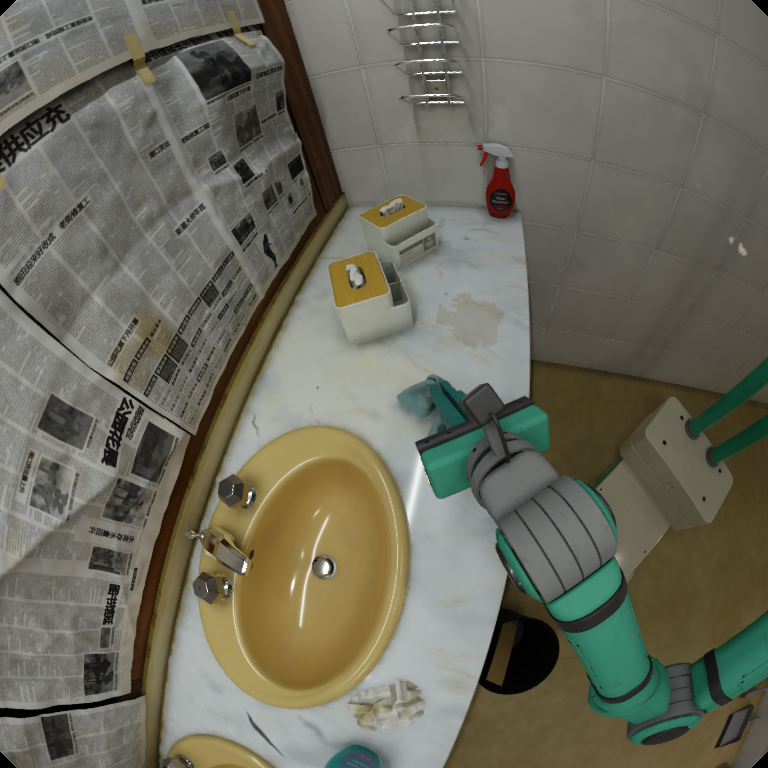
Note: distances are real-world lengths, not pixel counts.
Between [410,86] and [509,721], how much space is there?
2.146m

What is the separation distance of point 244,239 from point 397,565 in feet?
2.100

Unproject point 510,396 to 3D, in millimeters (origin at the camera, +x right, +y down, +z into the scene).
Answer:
(229, 23, 548)

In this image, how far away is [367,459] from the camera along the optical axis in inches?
20.54

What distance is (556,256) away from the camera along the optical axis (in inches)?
36.15

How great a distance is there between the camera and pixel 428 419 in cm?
55.5

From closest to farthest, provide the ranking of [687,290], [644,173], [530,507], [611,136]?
[530,507] → [611,136] → [644,173] → [687,290]

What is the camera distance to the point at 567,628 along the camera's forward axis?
15.3cm

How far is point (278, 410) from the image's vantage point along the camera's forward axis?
2.024 feet

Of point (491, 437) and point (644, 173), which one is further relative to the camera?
point (644, 173)

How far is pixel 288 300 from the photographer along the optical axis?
29.35 inches

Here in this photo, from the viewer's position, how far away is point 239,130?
1.381 feet

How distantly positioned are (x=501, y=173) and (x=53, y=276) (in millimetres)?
950

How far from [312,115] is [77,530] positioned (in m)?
1.037

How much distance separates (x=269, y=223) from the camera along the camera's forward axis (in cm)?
60.5

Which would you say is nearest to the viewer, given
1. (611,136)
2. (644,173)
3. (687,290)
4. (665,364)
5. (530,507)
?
(530,507)

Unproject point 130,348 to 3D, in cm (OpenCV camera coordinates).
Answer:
(-36.3, -5.1, 35.6)

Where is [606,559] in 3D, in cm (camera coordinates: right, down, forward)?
(14.5, 11.4, 15.1)

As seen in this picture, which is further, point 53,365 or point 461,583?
point 461,583

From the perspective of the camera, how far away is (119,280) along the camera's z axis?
318 mm

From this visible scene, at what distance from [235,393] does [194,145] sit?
48.2 centimetres

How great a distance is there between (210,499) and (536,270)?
1.180 m

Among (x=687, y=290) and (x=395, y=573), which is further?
(x=687, y=290)
